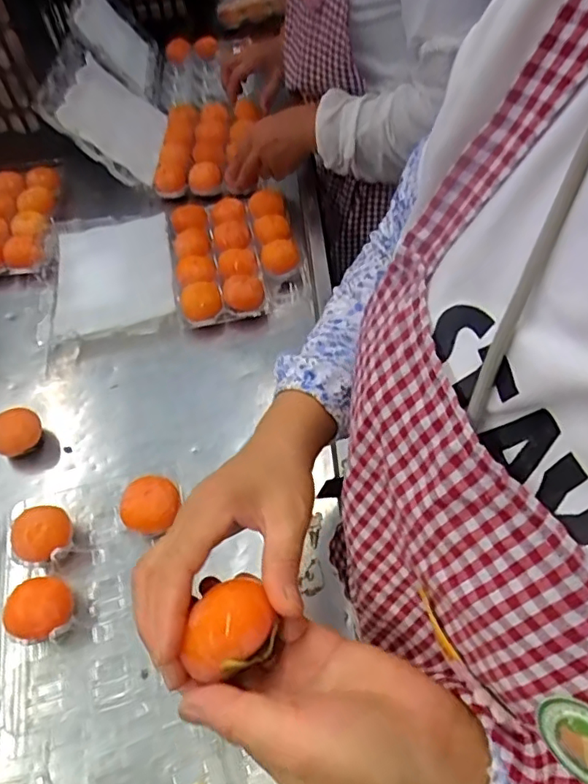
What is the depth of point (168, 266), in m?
0.717
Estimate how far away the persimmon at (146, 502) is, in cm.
55.1
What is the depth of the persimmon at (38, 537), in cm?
54.5
